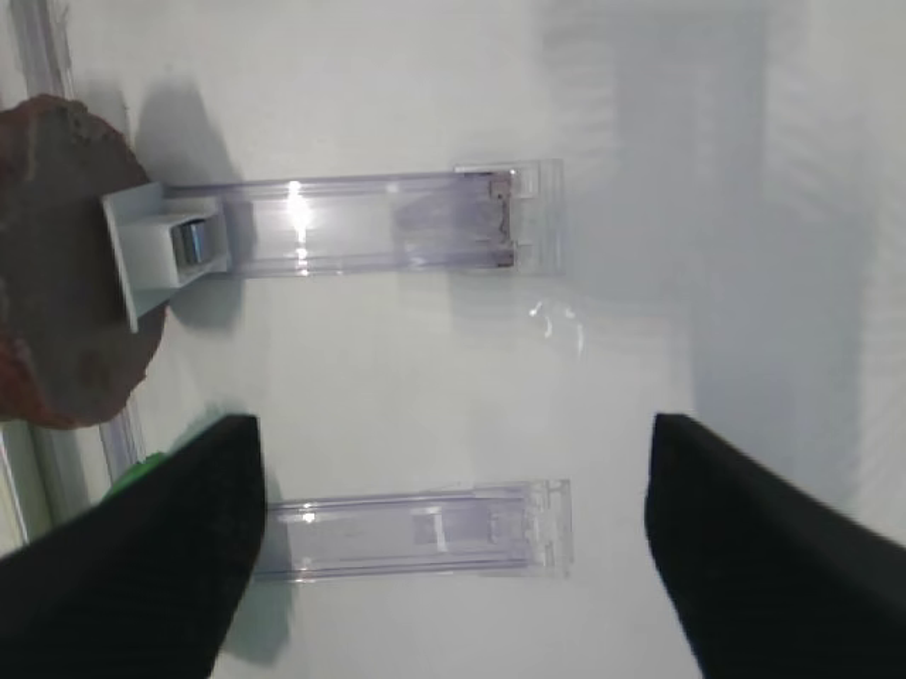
In the gripper's forward direction, the gap from the tips to the patty at 58,269 measures 6.6 cm.
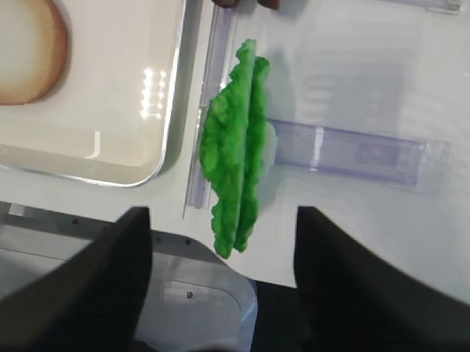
In the gripper's forward direction, the gap from the tips to the lettuce at 236,154 measures 4.5 cm.
